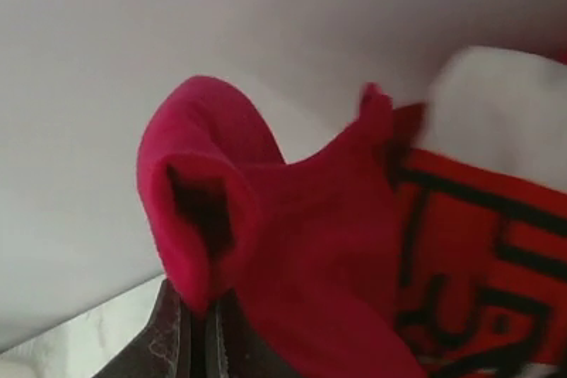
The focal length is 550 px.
how far left or right do the fingers have to go to be in line with the red cloth at (299, 237)
(A) left: 1.3 inches
(B) right: 1.3 inches
B
Looking down the gripper's axis, how far ahead of the tips is the red cloth at (299, 237)?
(A) 0.7 inches
(B) 1.4 inches
B
